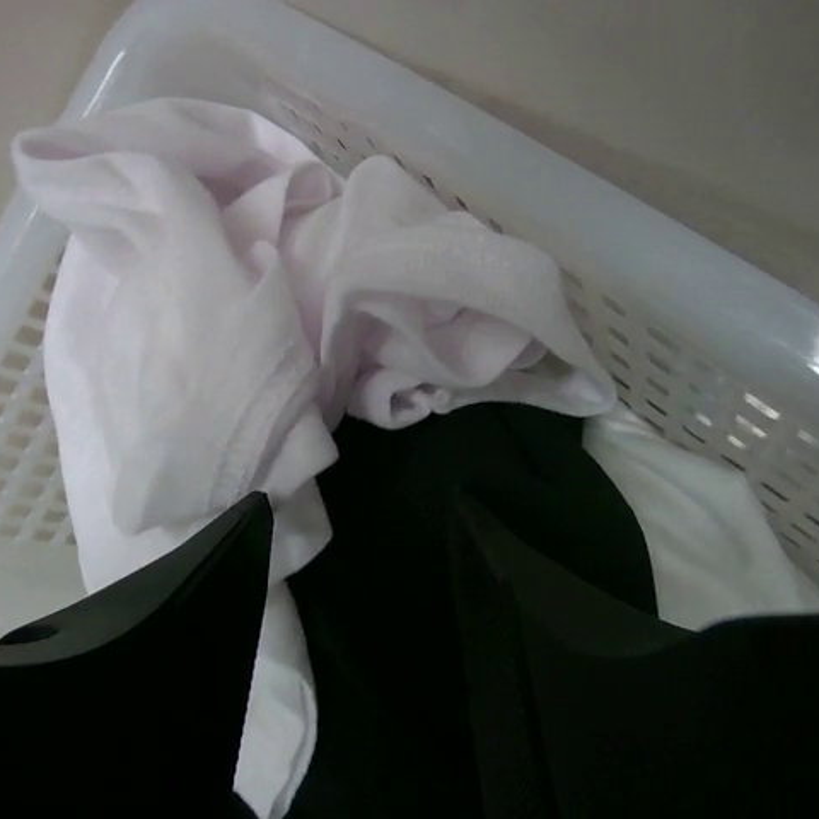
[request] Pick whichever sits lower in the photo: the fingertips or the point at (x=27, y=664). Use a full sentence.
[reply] In the photo, the point at (x=27, y=664) appears lower than the fingertips.
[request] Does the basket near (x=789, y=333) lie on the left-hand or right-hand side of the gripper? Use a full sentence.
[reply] With the gripper as reference, the basket near (x=789, y=333) sits to the right.
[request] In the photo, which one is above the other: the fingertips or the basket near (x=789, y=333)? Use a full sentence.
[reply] The basket near (x=789, y=333) appears above the fingertips in the photo.
